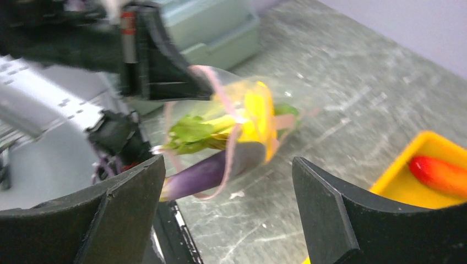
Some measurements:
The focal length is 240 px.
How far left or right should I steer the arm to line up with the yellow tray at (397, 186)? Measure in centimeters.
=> Estimate: 30.8cm right.
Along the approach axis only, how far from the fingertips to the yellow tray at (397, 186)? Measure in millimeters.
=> 127mm or so.
